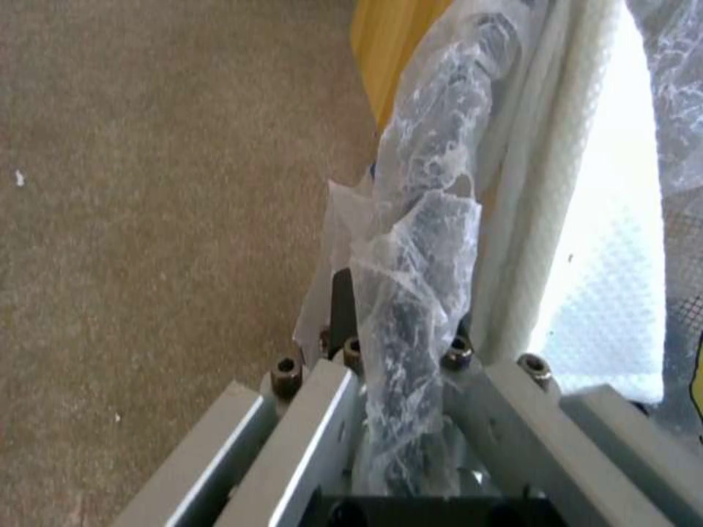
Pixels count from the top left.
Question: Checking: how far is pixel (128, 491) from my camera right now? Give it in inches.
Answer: Close to 11.9 in.

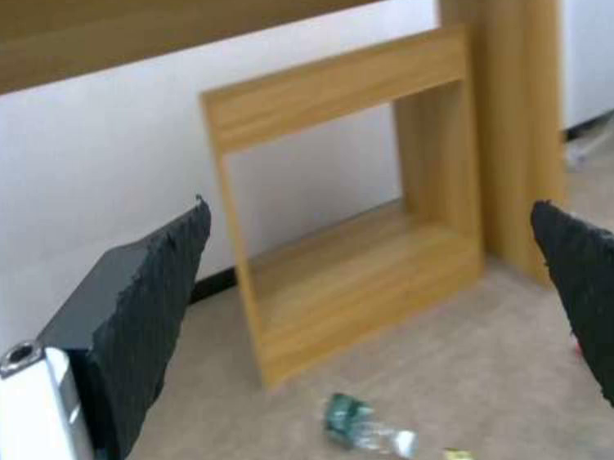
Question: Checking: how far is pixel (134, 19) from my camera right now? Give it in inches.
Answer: Close to 33.6 in.

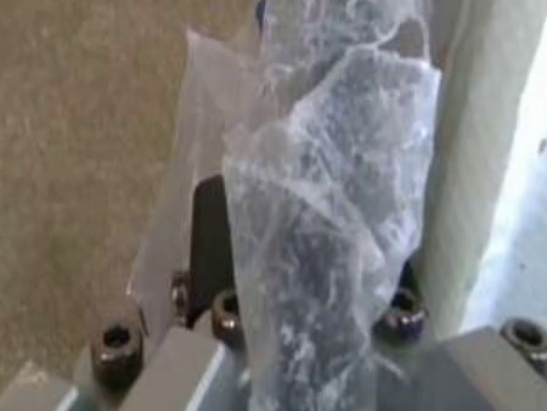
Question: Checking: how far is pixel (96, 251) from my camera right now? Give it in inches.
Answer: Close to 16.0 in.

